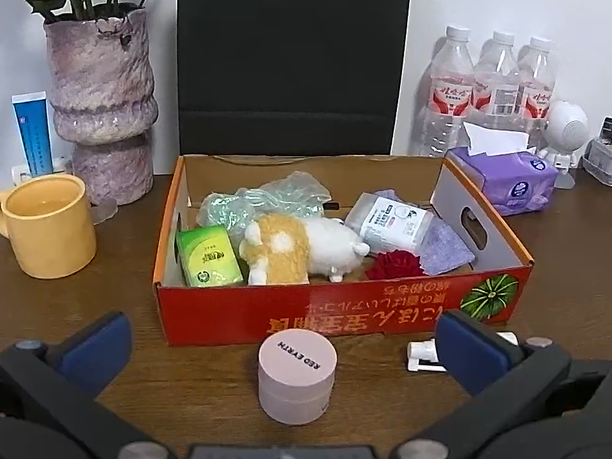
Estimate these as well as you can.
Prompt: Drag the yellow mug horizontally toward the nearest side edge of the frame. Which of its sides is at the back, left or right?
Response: Right

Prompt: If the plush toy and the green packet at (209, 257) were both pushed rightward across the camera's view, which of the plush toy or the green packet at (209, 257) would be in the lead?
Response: The plush toy

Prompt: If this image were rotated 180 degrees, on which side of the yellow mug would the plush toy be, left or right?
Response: Left

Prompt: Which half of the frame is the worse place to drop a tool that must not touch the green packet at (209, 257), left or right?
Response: Left

